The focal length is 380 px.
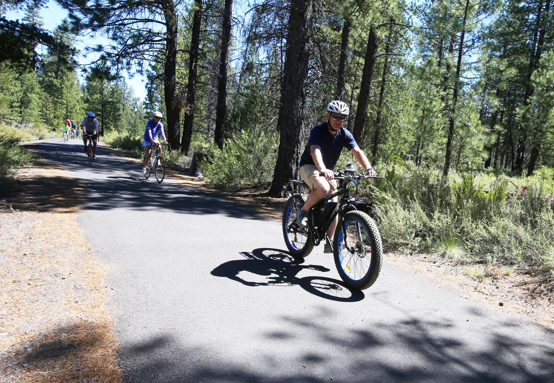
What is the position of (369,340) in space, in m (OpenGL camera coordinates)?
(0.82, -1.32, -3.33)

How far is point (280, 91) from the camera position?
16344 millimetres

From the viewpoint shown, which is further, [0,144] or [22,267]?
[0,144]

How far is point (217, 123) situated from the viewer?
19797 mm

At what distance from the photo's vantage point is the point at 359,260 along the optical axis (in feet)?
14.9

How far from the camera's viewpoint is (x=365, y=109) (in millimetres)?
14477

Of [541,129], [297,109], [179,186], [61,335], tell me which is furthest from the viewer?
[541,129]

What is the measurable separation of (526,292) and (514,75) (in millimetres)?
19856

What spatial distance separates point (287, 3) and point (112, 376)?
47.7 feet

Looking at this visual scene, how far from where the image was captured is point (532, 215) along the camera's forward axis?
21.1ft

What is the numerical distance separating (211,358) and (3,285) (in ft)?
8.44

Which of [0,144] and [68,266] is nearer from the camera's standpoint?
[68,266]

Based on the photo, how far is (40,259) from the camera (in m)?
4.75

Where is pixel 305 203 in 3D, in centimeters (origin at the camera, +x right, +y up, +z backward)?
(40, -17, -527)

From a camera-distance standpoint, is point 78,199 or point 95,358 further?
point 78,199

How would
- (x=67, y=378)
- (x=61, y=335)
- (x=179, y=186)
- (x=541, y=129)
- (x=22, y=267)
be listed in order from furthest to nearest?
(x=541, y=129)
(x=179, y=186)
(x=22, y=267)
(x=61, y=335)
(x=67, y=378)

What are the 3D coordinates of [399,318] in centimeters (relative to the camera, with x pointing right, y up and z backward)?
(125, -129, -384)

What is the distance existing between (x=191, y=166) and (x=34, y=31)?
7548mm

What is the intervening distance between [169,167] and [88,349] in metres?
17.6

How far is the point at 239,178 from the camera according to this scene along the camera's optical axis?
42.7 feet

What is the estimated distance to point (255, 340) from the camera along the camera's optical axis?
319 cm

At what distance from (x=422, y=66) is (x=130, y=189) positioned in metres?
14.8

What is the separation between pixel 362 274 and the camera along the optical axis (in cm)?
454
